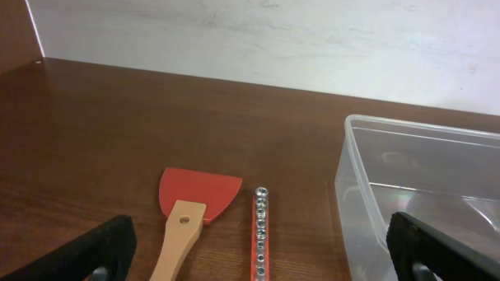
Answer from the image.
the wooden handle seen at <184, 219> along-axis distance ahead of gripper (mm):
137
side shift to align with the wooden handle seen at <184, 219> (mm; count right as positive):
-80
